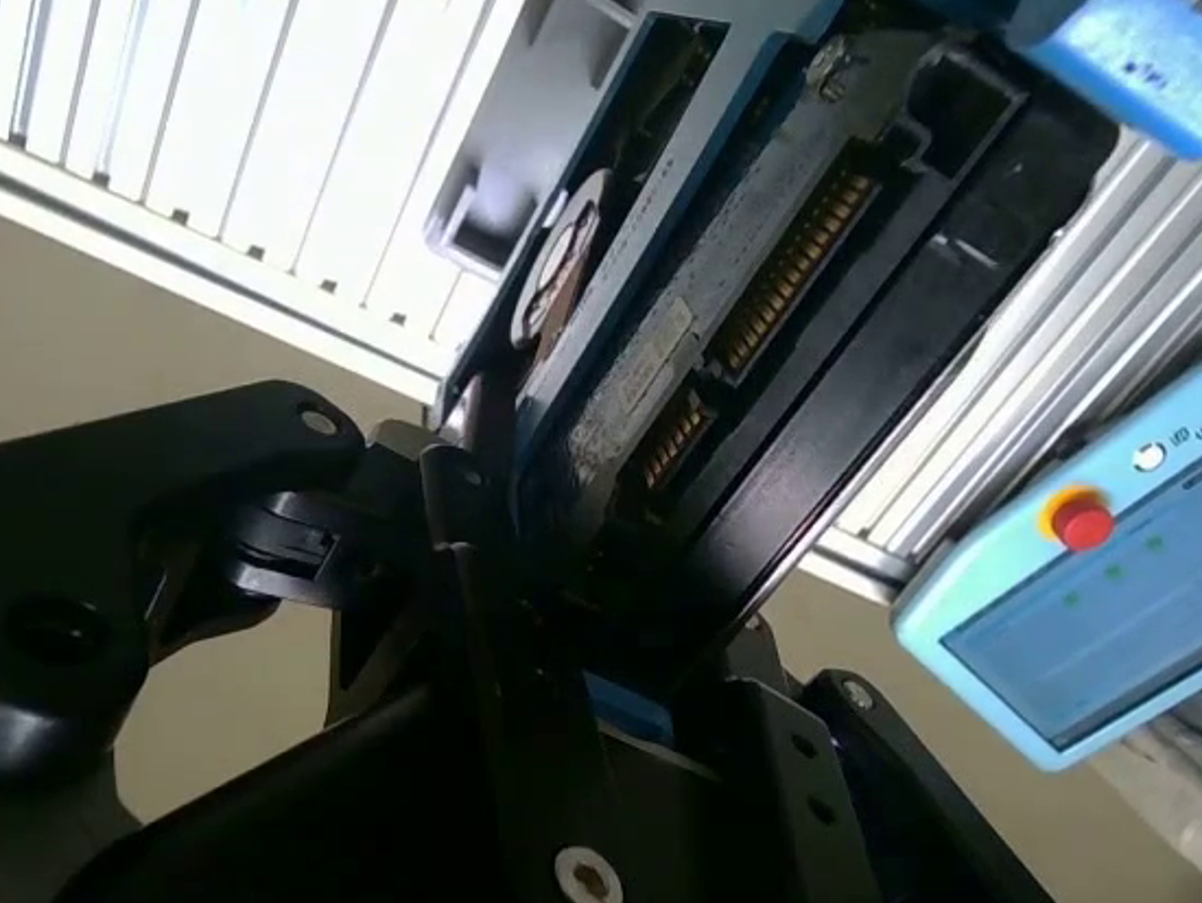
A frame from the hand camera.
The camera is 456 mm above the table.
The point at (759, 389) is 368 mm above the table.
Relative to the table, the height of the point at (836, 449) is 374 mm.
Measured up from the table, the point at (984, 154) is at 371 mm.
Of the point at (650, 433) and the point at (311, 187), the point at (311, 187) is lower.
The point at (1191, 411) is 39 mm above the table.
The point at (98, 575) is 399 mm above the table.
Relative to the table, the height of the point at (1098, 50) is 379 mm.
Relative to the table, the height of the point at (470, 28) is 0 mm.
